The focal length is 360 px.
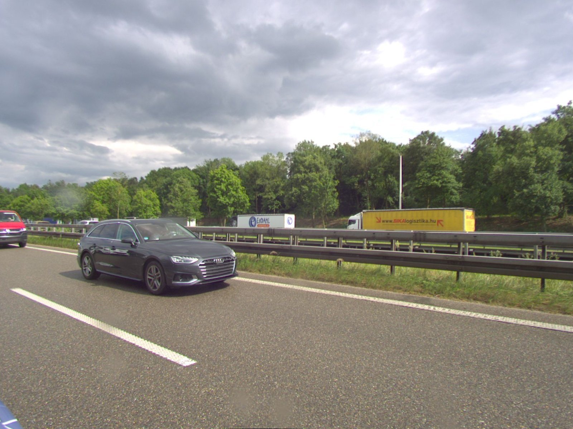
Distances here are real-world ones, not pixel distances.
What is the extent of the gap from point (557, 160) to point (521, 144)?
9515mm

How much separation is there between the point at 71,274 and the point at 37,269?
1934mm

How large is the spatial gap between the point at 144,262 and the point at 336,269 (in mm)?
4603

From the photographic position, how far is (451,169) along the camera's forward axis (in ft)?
172

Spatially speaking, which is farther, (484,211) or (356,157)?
(356,157)

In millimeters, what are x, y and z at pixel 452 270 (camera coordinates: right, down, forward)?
(3103, 1023, 6936)

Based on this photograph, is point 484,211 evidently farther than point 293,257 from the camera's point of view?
Yes

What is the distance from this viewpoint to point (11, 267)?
10.8 metres

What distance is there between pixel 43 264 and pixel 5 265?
125 centimetres

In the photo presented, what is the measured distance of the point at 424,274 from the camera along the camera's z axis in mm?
8294

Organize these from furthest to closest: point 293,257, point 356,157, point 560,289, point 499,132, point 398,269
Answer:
point 356,157 > point 499,132 > point 293,257 > point 398,269 > point 560,289

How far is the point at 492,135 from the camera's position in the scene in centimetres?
5370

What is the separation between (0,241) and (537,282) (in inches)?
835

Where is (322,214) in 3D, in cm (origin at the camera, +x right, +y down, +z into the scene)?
(404, -2, 4094)

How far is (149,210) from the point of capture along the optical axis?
70287 millimetres

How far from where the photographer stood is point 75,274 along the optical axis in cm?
850

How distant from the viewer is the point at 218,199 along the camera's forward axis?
52.7m

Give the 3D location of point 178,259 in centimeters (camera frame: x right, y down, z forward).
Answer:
(-210, 85, 679)

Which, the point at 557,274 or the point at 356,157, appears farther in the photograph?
the point at 356,157

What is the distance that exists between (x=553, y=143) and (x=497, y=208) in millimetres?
25340

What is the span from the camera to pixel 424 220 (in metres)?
43.7

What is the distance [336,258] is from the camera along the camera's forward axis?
8.44m

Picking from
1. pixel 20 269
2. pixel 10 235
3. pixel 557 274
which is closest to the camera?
pixel 557 274
